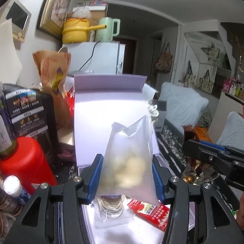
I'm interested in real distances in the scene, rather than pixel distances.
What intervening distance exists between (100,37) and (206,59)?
7.279 ft

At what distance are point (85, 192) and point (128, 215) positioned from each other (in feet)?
0.673

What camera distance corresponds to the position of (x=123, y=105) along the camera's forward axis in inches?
13.50

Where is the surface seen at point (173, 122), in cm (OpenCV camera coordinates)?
(34.6, -0.3, 72.7)

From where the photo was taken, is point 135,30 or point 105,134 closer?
point 105,134

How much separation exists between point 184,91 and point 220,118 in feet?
3.539

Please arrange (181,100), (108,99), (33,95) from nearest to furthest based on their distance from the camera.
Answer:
(33,95)
(108,99)
(181,100)

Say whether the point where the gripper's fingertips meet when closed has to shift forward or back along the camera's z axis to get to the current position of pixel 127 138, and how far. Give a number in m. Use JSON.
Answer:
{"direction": "back", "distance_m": 0.029}

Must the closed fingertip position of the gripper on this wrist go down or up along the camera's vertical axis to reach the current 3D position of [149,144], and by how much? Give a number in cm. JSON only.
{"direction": "up", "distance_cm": 1.9}

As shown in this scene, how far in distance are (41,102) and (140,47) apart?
382.9 centimetres

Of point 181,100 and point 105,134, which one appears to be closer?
point 105,134

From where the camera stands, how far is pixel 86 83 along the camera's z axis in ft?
1.037

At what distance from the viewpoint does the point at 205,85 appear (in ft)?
6.164

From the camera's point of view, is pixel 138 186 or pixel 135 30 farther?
pixel 135 30

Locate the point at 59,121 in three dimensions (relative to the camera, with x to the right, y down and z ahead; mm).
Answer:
(-180, -3, 296)

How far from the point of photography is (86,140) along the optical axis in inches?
10.77

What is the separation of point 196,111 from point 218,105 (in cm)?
120.4

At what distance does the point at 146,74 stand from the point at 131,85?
305.8 cm

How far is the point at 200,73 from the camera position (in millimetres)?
1803

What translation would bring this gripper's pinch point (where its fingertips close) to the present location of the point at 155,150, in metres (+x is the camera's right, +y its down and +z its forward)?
(0.091, 0.040, 0.178)

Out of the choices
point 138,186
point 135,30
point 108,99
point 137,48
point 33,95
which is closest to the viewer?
point 138,186

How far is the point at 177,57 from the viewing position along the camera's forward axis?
155.5cm

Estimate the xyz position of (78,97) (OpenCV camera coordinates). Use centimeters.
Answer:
(-12.9, -7.3, 31.8)

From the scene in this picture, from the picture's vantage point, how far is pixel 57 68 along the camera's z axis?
20.4 cm

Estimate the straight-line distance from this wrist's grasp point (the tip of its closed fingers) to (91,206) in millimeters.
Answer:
182

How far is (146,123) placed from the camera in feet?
0.384

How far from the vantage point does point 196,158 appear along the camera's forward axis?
0.101 metres
